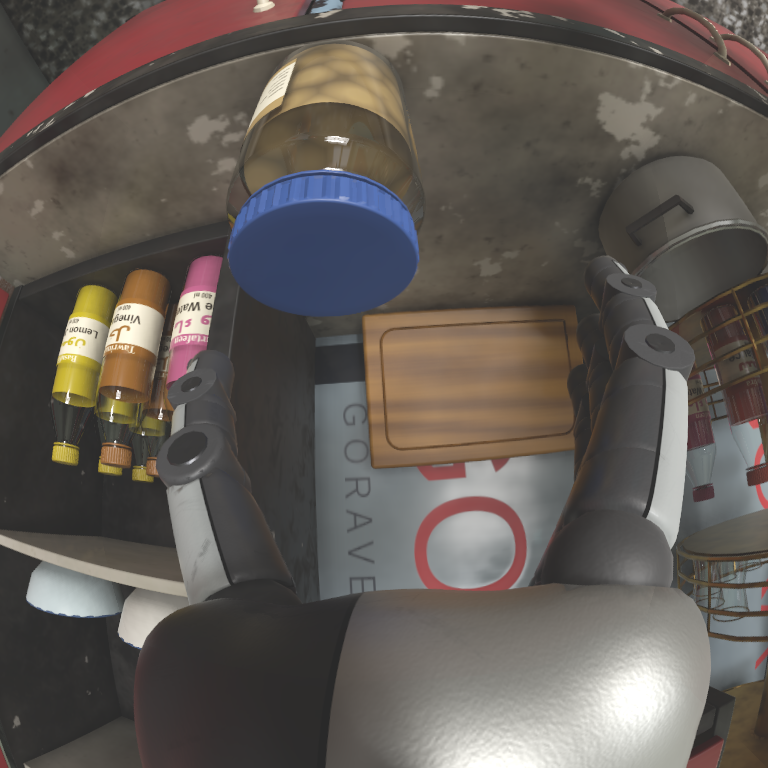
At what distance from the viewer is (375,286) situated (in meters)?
0.176

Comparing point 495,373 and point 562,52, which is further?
point 495,373

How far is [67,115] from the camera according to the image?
0.564ft

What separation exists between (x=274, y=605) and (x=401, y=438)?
45.9 cm

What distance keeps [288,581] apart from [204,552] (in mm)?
18

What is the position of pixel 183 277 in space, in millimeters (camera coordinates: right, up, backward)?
(-224, 119, -371)

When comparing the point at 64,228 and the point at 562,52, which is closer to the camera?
the point at 562,52

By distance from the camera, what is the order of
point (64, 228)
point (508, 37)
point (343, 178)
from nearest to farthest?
point (343, 178) < point (508, 37) < point (64, 228)

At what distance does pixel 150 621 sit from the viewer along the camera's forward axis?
0.225 meters

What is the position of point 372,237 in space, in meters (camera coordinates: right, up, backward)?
(-0.005, 0.058, -0.143)

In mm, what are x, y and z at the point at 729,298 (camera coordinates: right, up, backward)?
(378, 94, -284)

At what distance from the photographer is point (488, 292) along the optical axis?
48.6 cm

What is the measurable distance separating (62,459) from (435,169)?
0.466 meters

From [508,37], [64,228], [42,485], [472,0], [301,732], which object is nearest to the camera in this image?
[301,732]

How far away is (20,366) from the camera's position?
0.346 metres

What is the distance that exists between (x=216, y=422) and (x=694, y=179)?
0.396 meters

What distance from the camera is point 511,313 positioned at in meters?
0.510

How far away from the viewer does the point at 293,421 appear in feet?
1.421

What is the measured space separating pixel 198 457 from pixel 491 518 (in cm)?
46.7

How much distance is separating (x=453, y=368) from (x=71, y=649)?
0.725m

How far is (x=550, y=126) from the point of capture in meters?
0.240

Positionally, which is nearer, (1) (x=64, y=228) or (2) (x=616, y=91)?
(2) (x=616, y=91)

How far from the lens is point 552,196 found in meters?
0.317
